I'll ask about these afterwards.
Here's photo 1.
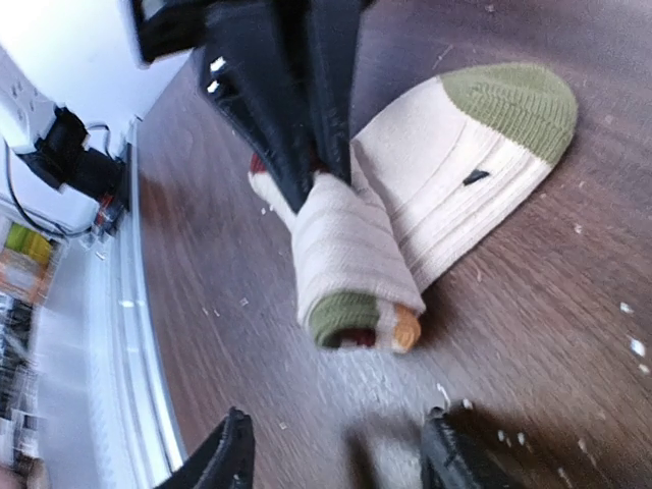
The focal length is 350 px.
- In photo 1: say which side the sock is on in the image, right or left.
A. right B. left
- A.
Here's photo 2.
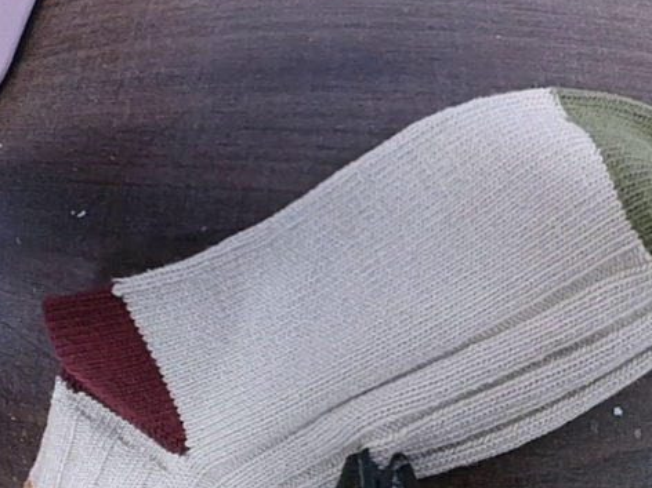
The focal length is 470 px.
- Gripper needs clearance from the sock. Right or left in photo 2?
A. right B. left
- B.
